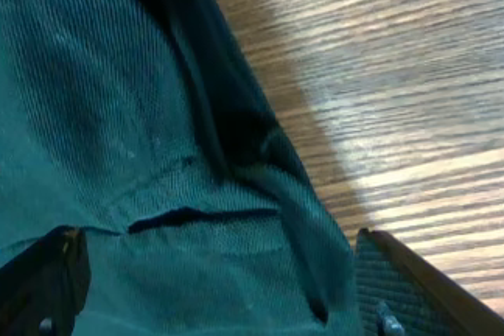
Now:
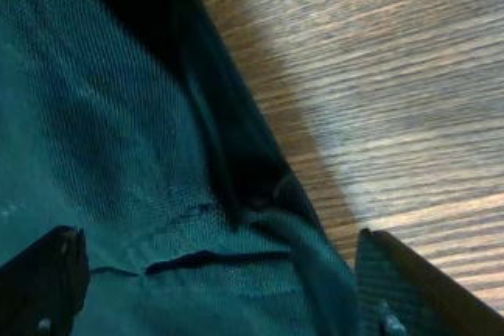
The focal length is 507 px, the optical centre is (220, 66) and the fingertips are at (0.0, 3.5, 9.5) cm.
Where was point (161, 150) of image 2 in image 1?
[143, 100]
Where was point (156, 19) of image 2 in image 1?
out of view
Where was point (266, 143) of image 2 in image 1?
[255, 98]
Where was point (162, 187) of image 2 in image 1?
[144, 140]
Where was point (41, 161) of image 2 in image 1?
[17, 112]
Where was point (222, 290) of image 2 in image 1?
[207, 248]
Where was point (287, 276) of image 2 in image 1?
[274, 233]
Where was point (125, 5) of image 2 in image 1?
out of view
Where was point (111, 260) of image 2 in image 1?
[92, 219]
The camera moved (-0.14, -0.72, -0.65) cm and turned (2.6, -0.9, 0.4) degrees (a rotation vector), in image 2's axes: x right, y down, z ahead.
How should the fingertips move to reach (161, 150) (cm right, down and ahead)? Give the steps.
In image 1: (143, 100)
Lens distortion: small
With the camera's turn undone = (143, 100) rotated by (-2.6, 0.9, -0.4) degrees = (151, 124)
Shift in y = 124 - 150 = -26 px
Pixels from centre = 124 - 66 = 58 px
Depth = (focal length × move down - pixels from centre × move ahead) / shift = (507 × (-0.72) - 58 × (-0.65)) / (-26) = (-365.04 - (-37.7)) / (-26) = -327.34 / (-26) = 12.6 cm
Right of the camera = (x - centre x) × depth / focal length = (161 - 220) × 12.6 / 507 = -1.5 cm
Down from the camera = (y - centre y) × depth / focal length = (150 - 66) × 12.6 / 507 = 2.1 cm
From the fingertips = (right, down, depth) - fingertips = (-1.5, 2.1, 12.6) - (0.0, 3.5, 9.5) = (-1.5, -1.4, 3.1) cm
Between the fingers? no
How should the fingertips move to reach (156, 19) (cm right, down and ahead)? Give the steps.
In image 1: out of view, so can't triangulate
Depth ≈ 11.8 cm
Right of the camera = (x - centre x) × depth / focal length = (156 - 220) × 11.8 / 507 = -1.5 cm
Down from the camera = (y - centre y) × depth / focal length = (19 - 66) × 11.8 / 507 = -1.1 cm
From the fingertips = (right, down, depth) - fingertips = (-1.5, -1.1, 11.8) - (0.0, 3.5, 9.5) = (-1.5, -4.6, 2.3) cm
Between the fingers? no
